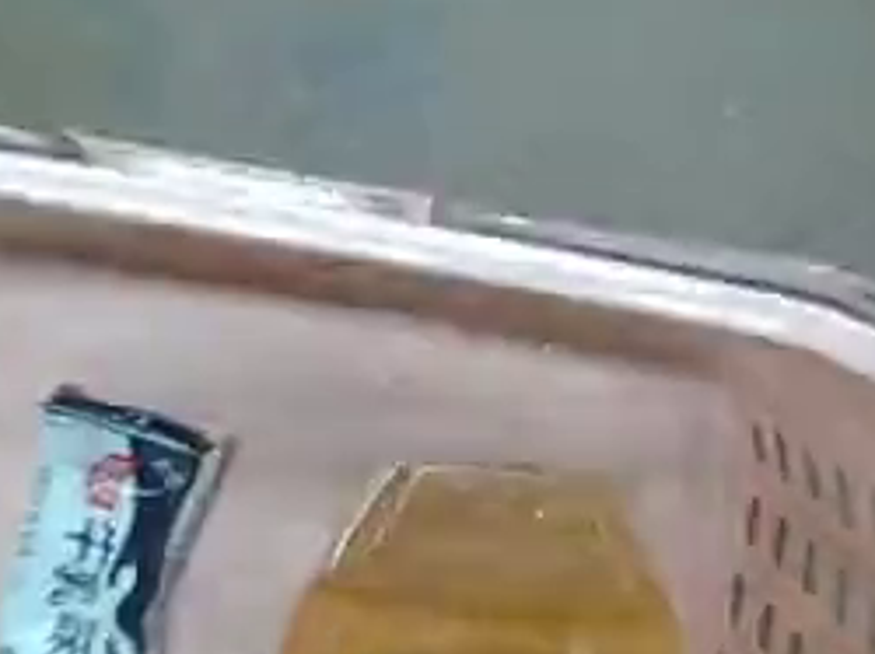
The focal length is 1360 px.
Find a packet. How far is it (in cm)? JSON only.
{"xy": [92, 568], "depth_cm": 35.7}
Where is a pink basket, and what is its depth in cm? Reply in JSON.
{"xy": [593, 285], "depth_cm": 21.0}
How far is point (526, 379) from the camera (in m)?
0.376
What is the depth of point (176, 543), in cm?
36.7
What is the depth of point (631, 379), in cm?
37.7
